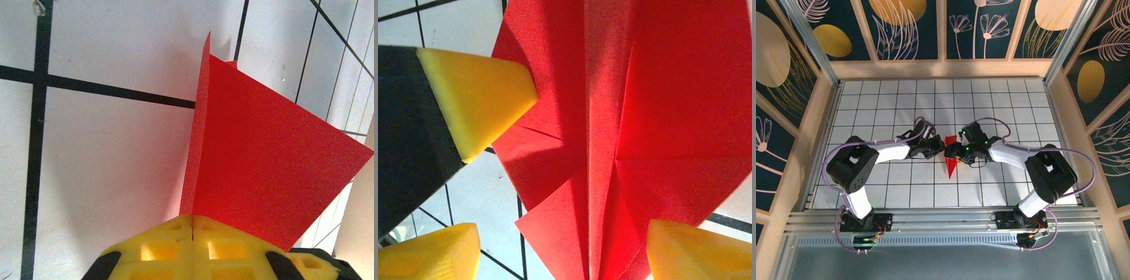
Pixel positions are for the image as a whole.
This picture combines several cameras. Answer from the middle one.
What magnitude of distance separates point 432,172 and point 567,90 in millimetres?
61

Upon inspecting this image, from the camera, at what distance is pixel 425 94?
0.233 feet

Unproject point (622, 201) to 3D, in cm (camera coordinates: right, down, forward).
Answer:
(2.4, 2.6, 11.4)

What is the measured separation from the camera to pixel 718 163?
0.313ft

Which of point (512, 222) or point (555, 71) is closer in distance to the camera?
point (555, 71)

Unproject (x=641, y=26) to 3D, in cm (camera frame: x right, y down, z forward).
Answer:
(2.7, -4.1, 9.5)

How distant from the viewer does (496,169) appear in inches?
7.33

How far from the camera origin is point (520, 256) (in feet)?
0.644

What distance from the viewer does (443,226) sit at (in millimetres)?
271

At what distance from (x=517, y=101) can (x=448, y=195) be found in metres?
0.188

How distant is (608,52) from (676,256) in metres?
0.069

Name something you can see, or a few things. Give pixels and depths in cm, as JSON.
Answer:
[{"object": "folded layers", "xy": [610, 140], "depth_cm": 11.0}]

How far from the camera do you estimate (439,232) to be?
82 mm

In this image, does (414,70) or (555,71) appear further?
(555,71)

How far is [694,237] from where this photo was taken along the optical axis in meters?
0.076

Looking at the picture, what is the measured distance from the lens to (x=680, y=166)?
0.331ft

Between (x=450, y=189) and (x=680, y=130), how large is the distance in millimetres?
208

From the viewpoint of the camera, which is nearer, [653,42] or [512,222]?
[653,42]
